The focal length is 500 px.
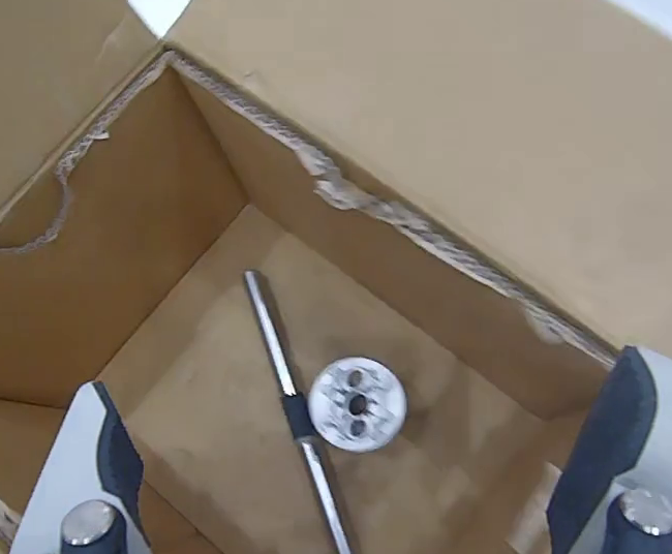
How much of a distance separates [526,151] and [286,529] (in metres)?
0.285

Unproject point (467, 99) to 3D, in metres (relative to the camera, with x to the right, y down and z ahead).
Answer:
(0.060, -0.080, 0.233)

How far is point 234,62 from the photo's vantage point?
27.0 cm

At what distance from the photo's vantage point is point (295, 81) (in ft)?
0.851

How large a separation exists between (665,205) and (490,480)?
0.216 metres

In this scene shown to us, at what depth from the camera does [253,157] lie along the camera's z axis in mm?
317

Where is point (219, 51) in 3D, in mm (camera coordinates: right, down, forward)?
(-61, -115, 274)

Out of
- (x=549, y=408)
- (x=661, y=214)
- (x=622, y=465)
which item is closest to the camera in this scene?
(x=622, y=465)

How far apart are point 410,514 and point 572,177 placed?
243 mm

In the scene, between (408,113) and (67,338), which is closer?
(408,113)

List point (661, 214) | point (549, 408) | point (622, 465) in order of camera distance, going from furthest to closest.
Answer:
point (549, 408) → point (661, 214) → point (622, 465)

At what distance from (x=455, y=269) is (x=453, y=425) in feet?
0.506

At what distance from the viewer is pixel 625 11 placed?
0.712ft

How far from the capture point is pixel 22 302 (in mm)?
303

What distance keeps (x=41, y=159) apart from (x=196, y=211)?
0.383 feet

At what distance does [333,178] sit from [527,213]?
0.097 meters

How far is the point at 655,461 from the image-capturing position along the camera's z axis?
3.04 inches

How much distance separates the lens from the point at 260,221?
0.414 m

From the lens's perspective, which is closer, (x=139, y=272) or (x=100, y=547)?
(x=100, y=547)

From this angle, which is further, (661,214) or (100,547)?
(661,214)

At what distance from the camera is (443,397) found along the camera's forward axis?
349 millimetres

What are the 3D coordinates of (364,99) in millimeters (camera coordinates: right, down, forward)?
(13, -83, 248)

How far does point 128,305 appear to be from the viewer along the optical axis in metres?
0.377
